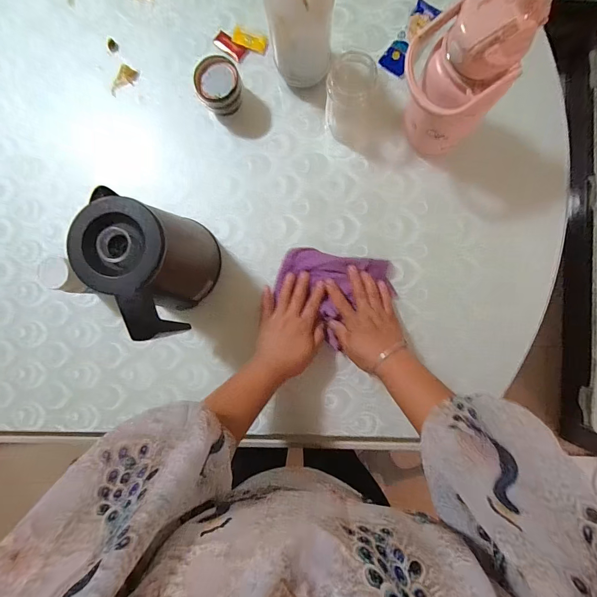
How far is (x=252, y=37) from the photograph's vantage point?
0.546 meters

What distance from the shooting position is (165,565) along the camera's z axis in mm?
213

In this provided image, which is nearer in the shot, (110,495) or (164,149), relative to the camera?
(110,495)

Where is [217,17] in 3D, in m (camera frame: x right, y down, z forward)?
(-0.135, -0.465, 0.552)

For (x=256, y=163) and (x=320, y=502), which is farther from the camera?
(x=256, y=163)

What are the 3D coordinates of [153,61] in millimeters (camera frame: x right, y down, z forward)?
(-240, -393, 552)

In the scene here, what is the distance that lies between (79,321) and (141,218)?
0.297m

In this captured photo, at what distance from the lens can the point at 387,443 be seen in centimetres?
55.5

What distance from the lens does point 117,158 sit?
560mm

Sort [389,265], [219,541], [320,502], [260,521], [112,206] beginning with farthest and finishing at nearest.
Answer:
[389,265]
[112,206]
[320,502]
[260,521]
[219,541]

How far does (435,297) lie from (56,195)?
25.92 inches

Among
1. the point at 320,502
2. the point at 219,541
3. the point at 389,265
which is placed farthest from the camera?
the point at 389,265

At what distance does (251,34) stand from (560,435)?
60.17 inches

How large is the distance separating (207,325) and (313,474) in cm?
28.0

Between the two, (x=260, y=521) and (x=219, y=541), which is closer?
(x=219, y=541)

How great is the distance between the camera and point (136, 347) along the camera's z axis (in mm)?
555

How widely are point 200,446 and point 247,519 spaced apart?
7.6 cm

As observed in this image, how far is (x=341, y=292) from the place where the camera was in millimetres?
514

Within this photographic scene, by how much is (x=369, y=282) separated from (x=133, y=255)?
32.8 cm

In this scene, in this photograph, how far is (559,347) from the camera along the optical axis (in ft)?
3.971

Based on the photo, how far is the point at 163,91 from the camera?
55.5cm

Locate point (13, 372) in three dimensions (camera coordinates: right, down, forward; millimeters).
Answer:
(-484, 125, 565)

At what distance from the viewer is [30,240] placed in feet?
1.860
